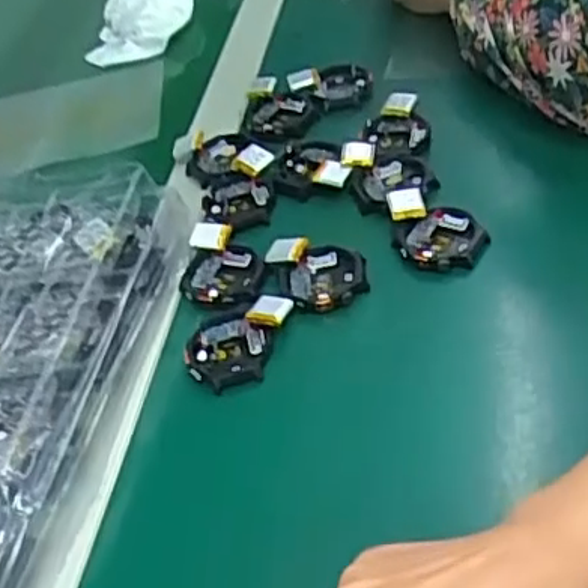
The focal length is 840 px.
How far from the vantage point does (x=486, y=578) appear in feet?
0.890

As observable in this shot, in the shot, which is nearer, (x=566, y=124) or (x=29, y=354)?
(x=29, y=354)

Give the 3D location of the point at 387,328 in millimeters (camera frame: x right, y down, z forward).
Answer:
(54, 20, 481)

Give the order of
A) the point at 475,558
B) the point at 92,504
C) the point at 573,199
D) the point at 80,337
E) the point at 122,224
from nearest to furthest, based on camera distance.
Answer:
the point at 475,558, the point at 92,504, the point at 80,337, the point at 122,224, the point at 573,199

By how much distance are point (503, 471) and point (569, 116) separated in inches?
10.56

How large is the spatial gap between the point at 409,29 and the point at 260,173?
238 mm

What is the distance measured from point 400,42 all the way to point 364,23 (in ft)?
0.117

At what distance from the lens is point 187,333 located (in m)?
0.504

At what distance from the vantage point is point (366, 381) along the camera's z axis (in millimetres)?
467

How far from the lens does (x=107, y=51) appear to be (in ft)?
2.547

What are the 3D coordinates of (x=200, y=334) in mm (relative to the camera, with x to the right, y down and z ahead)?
(-53, 24, 488)

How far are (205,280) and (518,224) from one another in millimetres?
243

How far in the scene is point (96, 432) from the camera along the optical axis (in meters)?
0.457

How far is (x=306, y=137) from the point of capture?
61.0cm

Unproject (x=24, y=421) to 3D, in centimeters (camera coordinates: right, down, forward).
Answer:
(-13.7, 6.6, 43.9)

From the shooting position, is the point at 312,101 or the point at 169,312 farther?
the point at 312,101

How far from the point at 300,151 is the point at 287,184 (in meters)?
0.030

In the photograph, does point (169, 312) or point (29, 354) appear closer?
point (29, 354)

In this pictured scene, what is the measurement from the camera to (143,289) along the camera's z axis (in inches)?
20.22

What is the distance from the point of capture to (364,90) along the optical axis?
24.87 inches

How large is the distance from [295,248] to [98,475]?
0.586 feet

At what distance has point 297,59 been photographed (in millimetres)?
784

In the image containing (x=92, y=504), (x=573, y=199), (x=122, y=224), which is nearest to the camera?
(x=92, y=504)
